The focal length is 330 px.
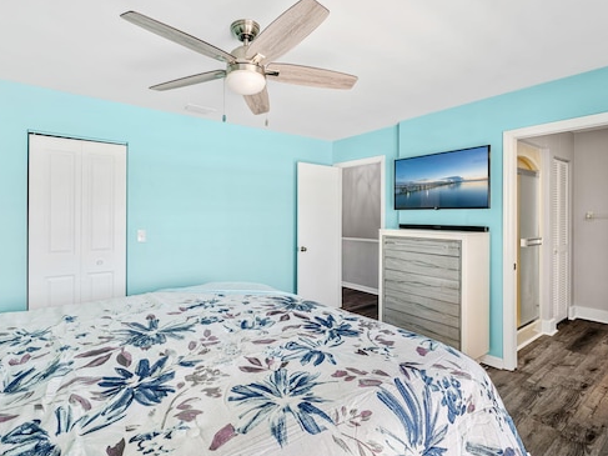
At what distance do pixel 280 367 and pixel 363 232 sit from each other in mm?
4935

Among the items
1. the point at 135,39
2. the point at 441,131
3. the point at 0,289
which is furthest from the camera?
the point at 441,131

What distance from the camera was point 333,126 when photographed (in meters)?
3.95

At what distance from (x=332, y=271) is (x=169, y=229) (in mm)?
2275

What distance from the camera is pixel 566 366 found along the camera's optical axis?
10.3ft

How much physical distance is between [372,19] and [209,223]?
252 centimetres

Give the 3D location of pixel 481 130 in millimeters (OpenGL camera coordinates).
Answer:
(1630, 909, -3161)

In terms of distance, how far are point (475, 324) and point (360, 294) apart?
293cm

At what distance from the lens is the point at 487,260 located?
3153 mm

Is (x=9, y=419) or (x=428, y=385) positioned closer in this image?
(x=9, y=419)

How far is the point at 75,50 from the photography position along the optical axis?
2.01 metres

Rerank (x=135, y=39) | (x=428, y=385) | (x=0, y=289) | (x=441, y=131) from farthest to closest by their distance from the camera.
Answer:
(x=441, y=131) > (x=0, y=289) > (x=135, y=39) > (x=428, y=385)

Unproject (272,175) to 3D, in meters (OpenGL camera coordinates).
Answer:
(-0.41, 0.66, -4.09)

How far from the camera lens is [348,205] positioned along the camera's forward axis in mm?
6381

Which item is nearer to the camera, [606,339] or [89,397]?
[89,397]

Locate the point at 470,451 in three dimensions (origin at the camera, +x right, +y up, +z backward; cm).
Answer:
(61, -83, -129)

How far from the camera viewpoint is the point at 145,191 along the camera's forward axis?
313 cm

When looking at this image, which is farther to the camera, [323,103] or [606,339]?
[606,339]

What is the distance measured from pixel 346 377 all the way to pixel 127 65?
2.44 m

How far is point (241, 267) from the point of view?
3.84m

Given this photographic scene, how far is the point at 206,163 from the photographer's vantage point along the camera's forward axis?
353 cm

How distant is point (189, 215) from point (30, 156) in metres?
1.43

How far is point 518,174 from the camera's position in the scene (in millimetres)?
3592
